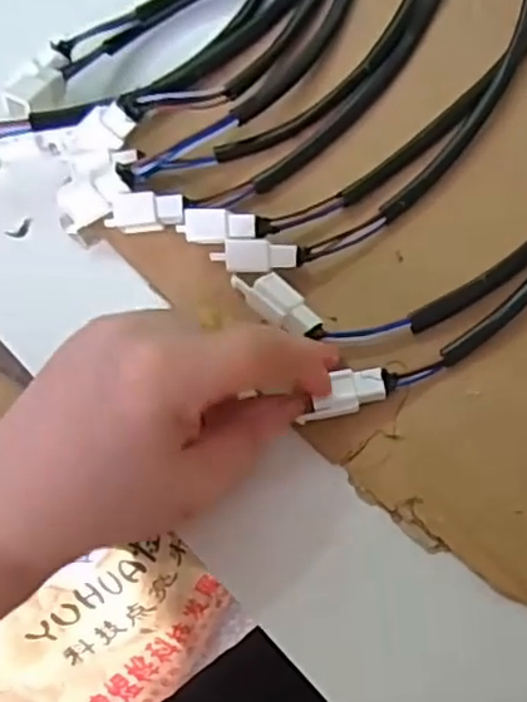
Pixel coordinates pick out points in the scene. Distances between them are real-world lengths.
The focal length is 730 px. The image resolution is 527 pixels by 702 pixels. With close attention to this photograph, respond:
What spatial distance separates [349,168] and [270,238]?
0.058 meters

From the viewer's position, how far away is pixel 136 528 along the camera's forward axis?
25.2 cm

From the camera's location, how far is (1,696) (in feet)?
2.844

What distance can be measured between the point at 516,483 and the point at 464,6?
0.831ft

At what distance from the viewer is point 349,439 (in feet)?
0.984

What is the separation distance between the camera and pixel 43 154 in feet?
1.300

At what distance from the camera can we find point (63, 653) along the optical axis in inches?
34.26

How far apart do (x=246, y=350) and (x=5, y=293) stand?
156 millimetres

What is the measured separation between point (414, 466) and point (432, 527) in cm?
2.6

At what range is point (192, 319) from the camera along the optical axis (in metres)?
0.266

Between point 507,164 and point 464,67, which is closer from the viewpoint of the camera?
point 507,164

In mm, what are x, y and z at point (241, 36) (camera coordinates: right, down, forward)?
(-6, -153, 412)

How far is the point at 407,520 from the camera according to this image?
277 mm

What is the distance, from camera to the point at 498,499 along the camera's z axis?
0.273m

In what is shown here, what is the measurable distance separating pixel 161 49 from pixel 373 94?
11.4 cm

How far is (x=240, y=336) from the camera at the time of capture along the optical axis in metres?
0.254

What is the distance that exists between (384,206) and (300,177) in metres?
0.046

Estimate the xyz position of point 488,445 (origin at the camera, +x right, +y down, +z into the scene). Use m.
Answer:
(0.092, 0.039, 0.284)

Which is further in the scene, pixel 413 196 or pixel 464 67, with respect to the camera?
pixel 464 67

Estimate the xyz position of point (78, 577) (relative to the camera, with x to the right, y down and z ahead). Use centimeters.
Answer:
(-21.0, 26.5, 84.8)
